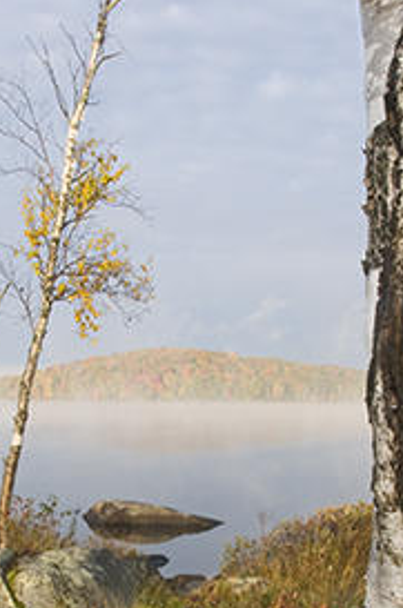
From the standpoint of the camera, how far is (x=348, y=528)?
11950mm

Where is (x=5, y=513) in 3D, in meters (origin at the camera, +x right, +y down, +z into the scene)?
(-2.86, 3.05, 10.63)

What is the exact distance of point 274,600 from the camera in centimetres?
801

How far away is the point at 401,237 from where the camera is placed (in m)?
1.73

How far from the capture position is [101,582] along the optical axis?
8.52 m

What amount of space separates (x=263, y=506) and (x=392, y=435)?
90.4 feet

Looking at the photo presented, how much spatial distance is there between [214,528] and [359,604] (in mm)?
15944

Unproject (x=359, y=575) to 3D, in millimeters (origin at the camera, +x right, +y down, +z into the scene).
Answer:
(2063, 3528, 9388)

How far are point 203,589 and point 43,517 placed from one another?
15.5 feet

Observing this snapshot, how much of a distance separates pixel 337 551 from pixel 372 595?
9471 mm

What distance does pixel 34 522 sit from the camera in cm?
1282

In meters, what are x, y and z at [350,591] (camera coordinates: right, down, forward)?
(1.76, 3.38, 8.48)

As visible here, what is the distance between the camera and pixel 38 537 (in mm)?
11985

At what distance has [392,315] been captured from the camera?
1.71 m

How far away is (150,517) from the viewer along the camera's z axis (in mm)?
22890

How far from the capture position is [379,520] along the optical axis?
1697 millimetres

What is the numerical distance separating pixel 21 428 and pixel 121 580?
3022mm

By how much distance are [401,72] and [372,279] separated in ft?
1.47
